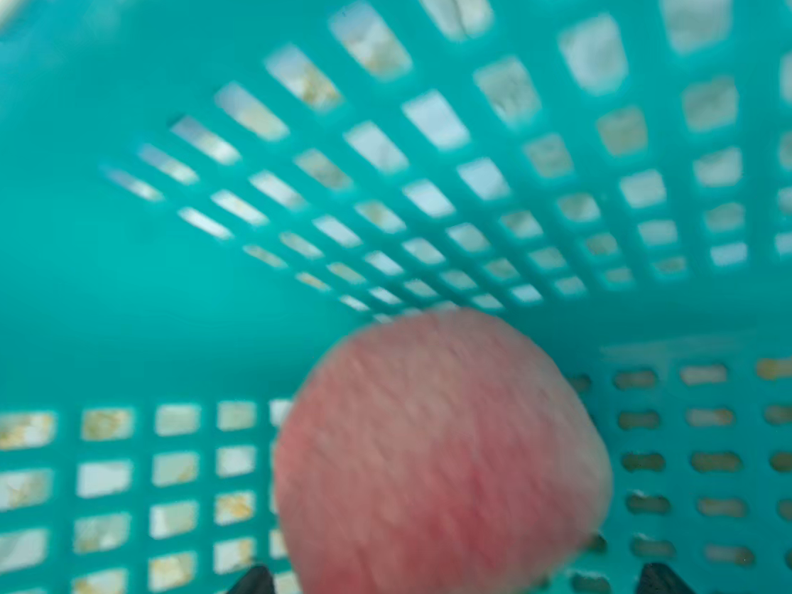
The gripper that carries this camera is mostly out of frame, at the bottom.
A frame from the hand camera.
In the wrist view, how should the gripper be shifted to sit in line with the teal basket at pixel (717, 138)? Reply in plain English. Centering the claw on the teal basket at pixel (717, 138) means moving it 4.0 cm to the right and 7.9 cm up.
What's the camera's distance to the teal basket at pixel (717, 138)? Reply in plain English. From the lens, the teal basket at pixel (717, 138) is about 7.2 cm away.
